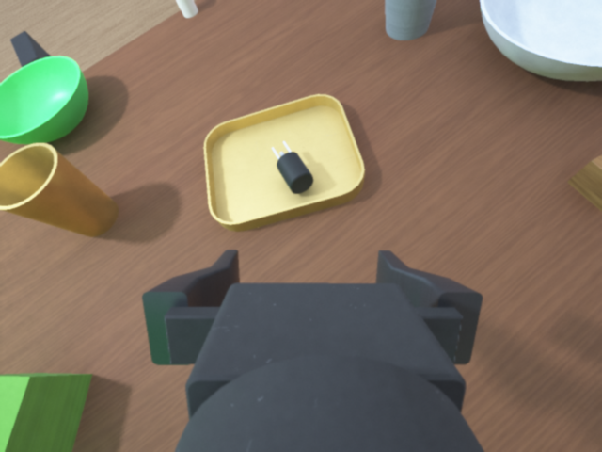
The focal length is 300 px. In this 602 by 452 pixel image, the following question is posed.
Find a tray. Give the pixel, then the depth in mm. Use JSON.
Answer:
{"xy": [257, 175], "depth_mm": 317}

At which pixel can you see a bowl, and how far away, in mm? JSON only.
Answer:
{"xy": [548, 35], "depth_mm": 322}

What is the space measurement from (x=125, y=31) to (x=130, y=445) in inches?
97.91

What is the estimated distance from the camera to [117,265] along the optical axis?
0.31m

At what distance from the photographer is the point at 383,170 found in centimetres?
29.5

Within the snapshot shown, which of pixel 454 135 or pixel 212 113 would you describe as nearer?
pixel 454 135

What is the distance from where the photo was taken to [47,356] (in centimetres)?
27.9

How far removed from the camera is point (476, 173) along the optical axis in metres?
0.28

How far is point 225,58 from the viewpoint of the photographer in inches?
16.16

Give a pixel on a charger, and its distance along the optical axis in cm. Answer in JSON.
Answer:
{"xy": [293, 170], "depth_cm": 27.6}

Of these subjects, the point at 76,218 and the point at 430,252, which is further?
the point at 76,218

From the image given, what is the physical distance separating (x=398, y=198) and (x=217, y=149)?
0.670 ft

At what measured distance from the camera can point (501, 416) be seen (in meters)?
0.20

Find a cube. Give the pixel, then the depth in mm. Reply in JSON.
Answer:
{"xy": [40, 411], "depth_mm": 221}

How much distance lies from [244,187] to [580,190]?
29.9cm

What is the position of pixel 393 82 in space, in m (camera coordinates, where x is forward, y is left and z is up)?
(0.339, -0.104, 0.161)

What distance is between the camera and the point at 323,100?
0.33 m

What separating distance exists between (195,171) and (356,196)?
18.1 cm

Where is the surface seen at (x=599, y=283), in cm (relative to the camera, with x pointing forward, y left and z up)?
(22.3, -22.1, -4.3)

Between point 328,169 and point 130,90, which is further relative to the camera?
point 130,90

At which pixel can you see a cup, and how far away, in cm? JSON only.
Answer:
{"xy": [58, 194], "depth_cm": 26.1}

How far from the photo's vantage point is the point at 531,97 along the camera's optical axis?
11.77 inches
